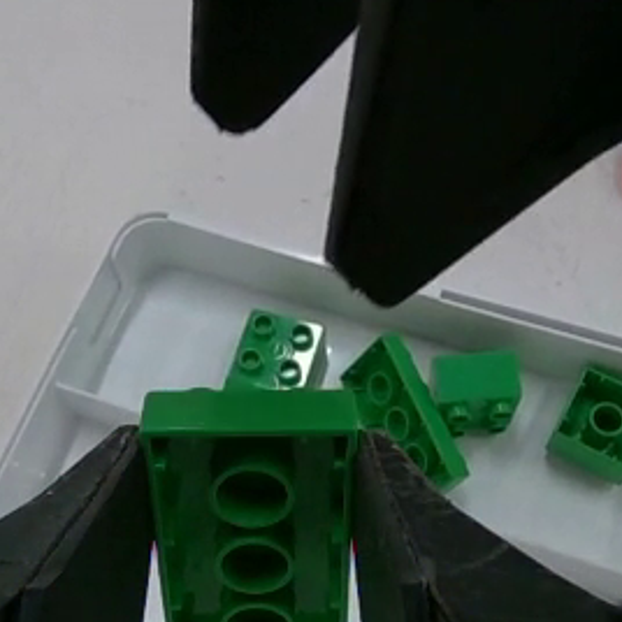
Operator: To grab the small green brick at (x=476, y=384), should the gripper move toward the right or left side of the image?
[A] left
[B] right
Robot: [B] right
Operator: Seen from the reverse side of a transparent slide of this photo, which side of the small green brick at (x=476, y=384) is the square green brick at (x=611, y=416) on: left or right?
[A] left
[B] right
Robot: [A] left
